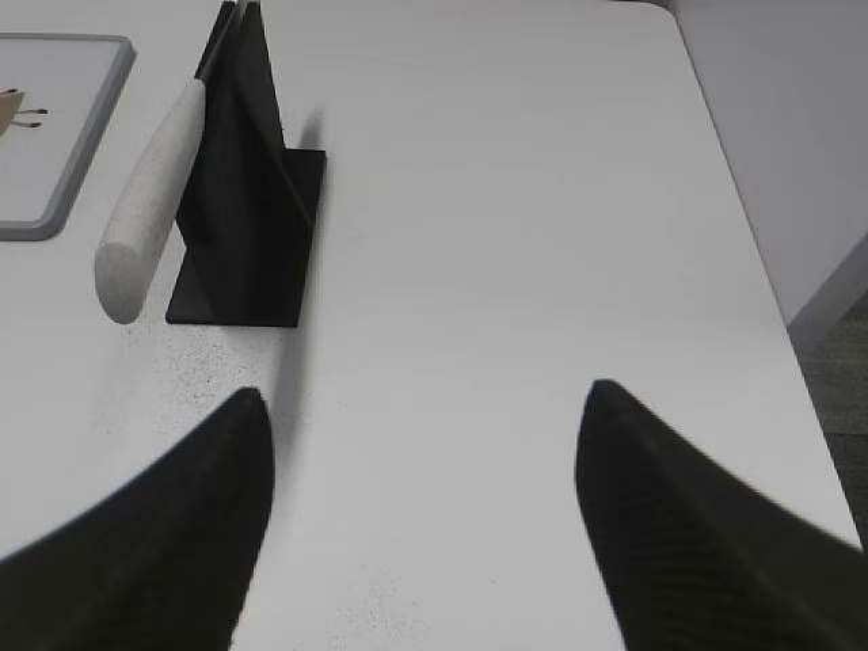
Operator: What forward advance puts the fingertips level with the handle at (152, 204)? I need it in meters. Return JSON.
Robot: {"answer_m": 0.154}
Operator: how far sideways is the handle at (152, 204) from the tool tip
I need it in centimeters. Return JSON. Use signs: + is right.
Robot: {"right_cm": -10.4}
